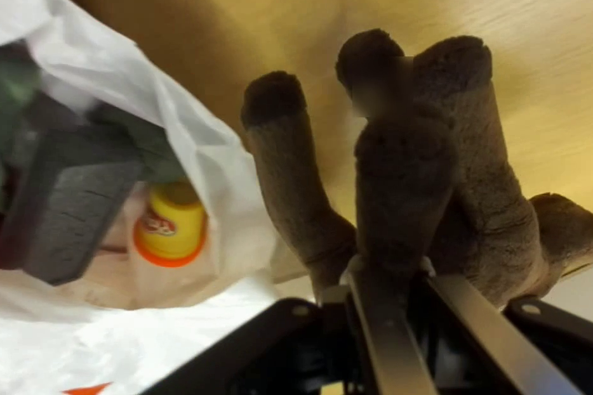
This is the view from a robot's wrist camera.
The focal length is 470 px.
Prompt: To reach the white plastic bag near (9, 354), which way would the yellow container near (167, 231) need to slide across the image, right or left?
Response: left

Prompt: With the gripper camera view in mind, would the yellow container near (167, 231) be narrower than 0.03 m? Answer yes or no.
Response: no

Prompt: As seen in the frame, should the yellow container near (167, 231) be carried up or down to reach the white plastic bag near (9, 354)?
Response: down

